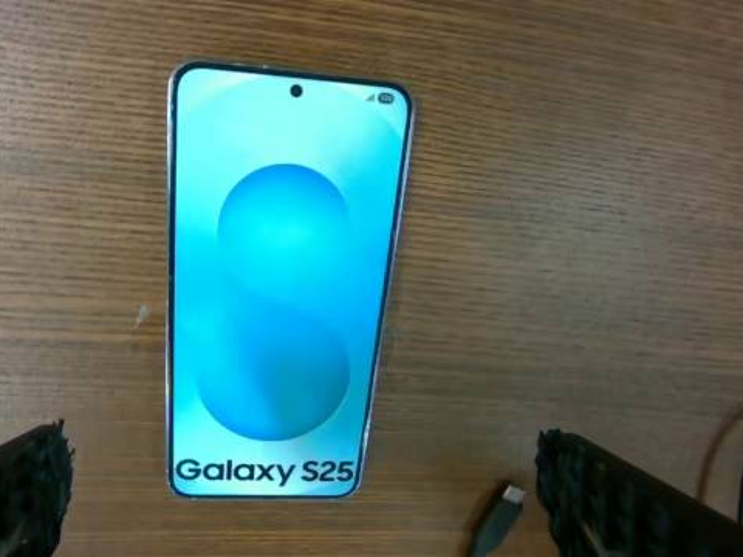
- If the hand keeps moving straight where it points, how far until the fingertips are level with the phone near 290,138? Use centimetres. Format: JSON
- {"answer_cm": 7.8}
